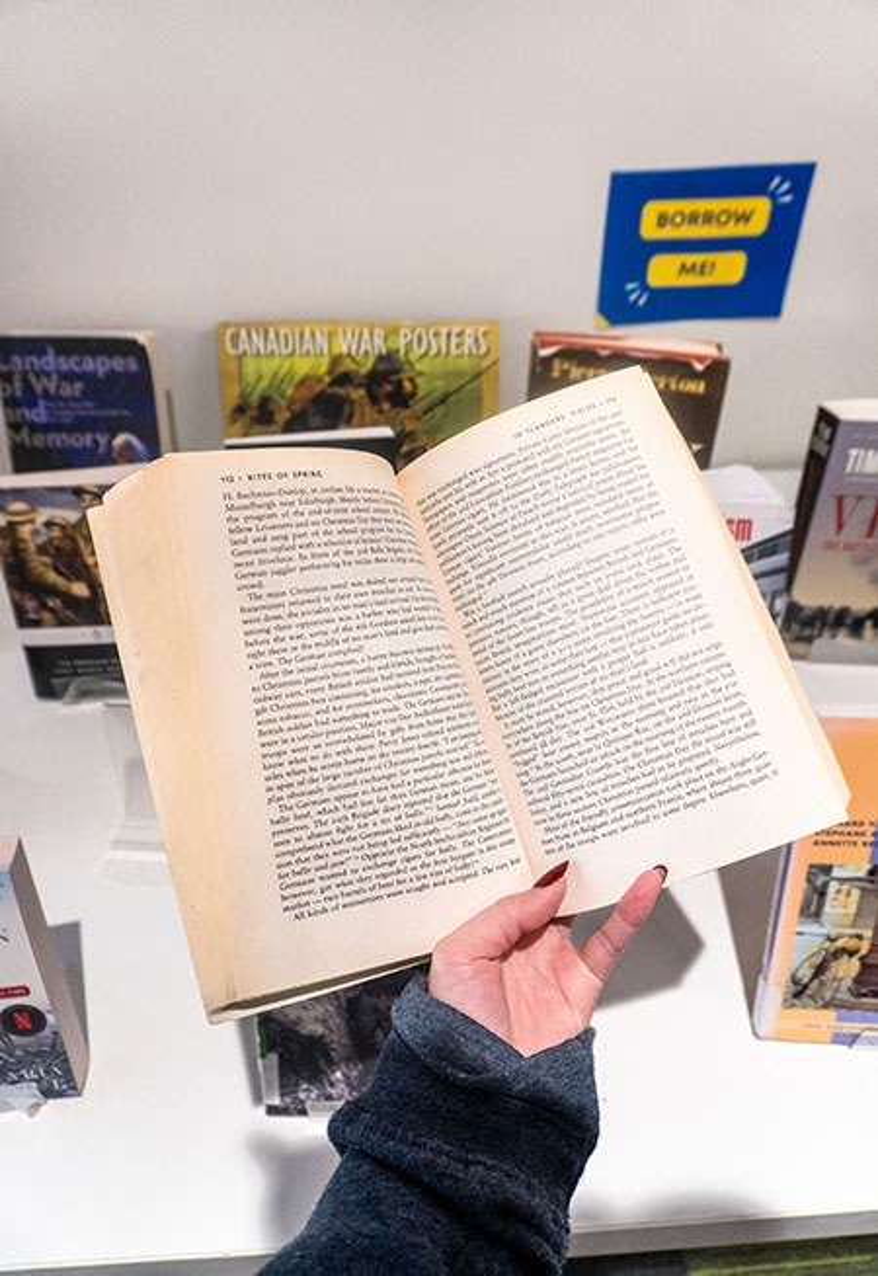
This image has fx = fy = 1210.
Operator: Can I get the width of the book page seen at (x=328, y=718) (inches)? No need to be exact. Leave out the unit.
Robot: 5
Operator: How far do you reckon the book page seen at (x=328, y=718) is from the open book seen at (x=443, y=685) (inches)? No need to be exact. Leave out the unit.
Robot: 2
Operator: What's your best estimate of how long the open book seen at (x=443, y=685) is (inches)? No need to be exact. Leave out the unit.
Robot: 10
